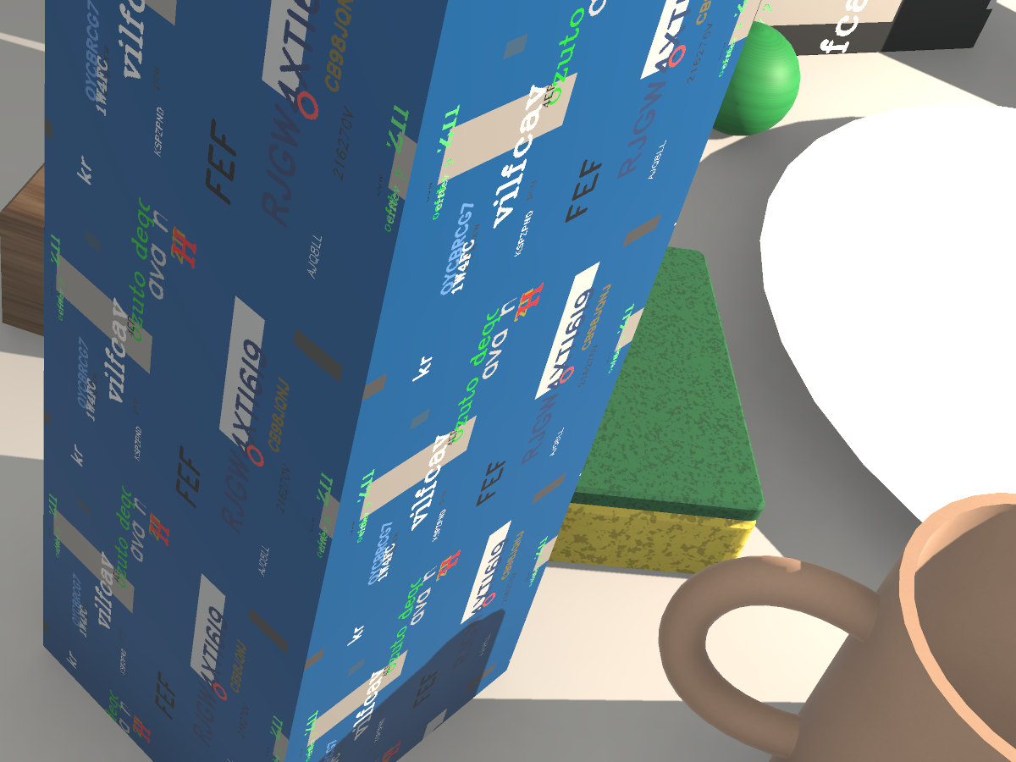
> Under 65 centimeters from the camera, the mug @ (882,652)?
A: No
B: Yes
B
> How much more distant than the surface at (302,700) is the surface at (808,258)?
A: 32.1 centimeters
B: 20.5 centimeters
B
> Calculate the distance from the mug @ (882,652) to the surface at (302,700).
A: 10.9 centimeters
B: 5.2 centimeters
A
